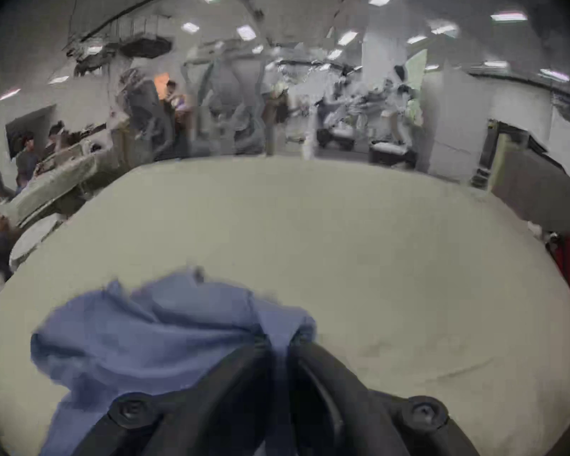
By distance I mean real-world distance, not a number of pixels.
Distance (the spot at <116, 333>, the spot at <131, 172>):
87.9 cm.
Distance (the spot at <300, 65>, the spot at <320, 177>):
685.0 cm.
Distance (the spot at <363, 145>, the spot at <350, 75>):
131.3 cm.
